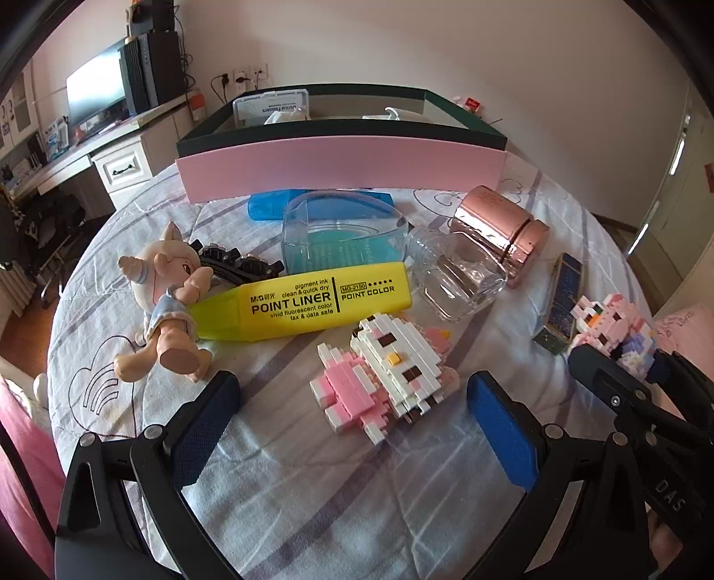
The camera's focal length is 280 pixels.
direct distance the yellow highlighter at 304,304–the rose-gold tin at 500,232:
111 mm.
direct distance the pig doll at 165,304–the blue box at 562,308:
197 mm.
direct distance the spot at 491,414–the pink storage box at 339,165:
193 mm.
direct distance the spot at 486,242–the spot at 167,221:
233 mm.
